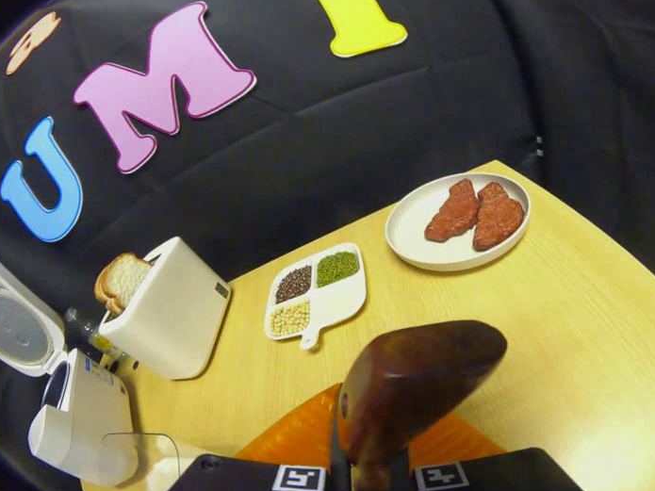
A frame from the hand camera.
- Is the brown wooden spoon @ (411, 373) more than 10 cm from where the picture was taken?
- no
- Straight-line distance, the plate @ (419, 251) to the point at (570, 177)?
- around 59.1 cm
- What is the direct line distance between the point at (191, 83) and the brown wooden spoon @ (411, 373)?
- around 64.6 cm
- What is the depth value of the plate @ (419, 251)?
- around 37.2 cm
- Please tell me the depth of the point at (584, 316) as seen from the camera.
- around 19.0 cm
